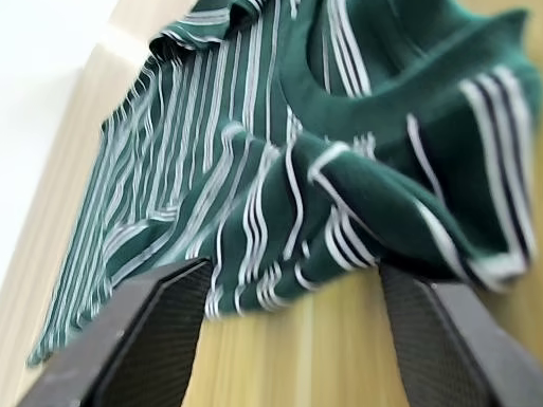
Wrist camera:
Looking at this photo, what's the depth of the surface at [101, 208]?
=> around 36.0 cm
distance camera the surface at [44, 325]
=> around 34.8 cm
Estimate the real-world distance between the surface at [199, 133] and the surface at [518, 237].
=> around 20.7 cm
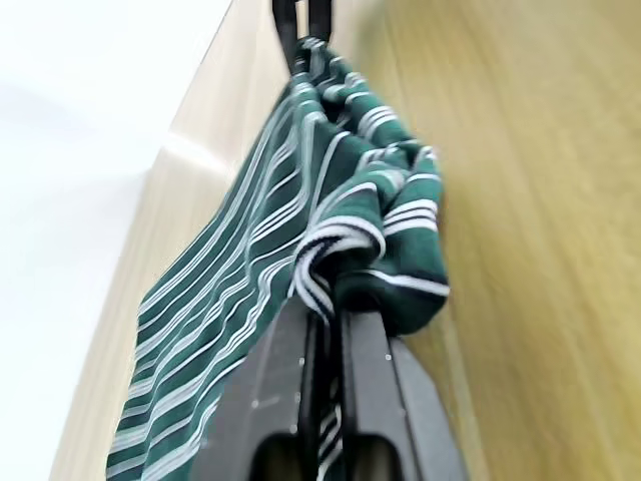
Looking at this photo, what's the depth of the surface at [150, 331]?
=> around 28.9 cm
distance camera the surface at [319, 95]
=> around 15.6 cm
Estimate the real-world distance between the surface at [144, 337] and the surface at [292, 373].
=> around 29.3 cm
